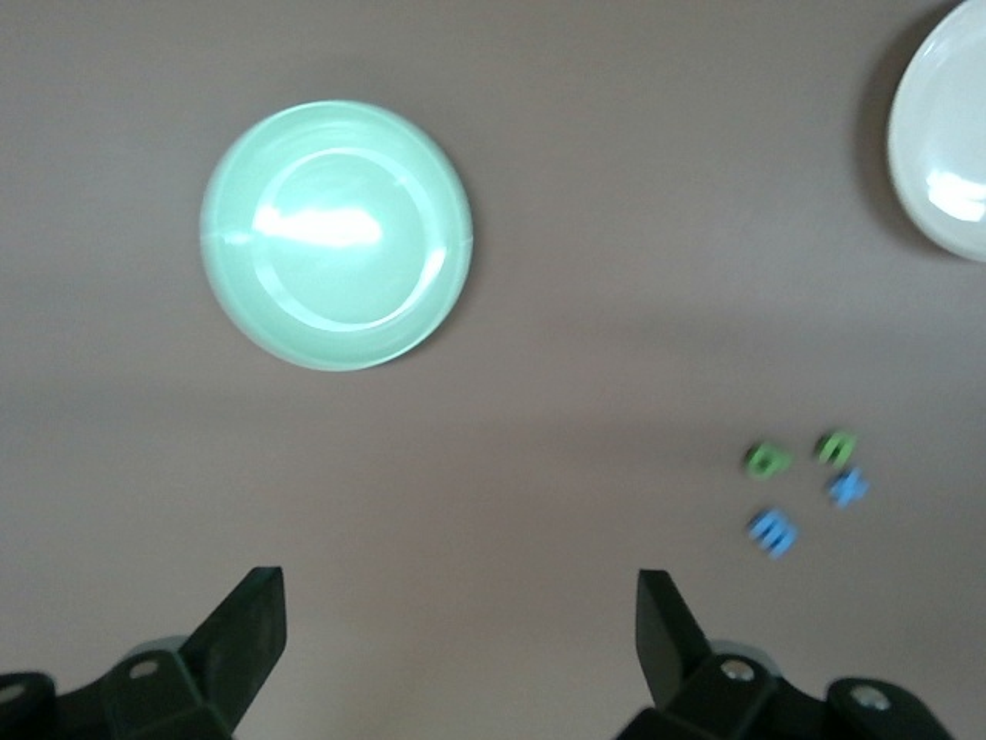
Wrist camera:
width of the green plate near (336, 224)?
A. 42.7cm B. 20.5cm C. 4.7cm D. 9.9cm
B
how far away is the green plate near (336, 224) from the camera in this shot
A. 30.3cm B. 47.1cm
B
